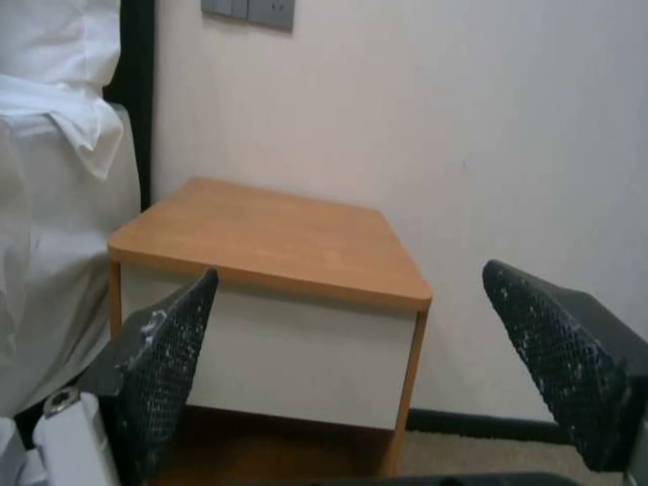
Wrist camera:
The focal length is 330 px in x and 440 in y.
Question: Say the depth of point (198, 125). (Unit: centimetres)
Answer: about 65.8 centimetres

Question: How much distance lies between point (45, 188) and point (476, 308), point to point? (Unit: centimetres)
Answer: about 83.6 centimetres

Question: What is the Euclidean distance between point (245, 260) and point (491, 453)? (Unit: centimetres)
Answer: about 81.2 centimetres

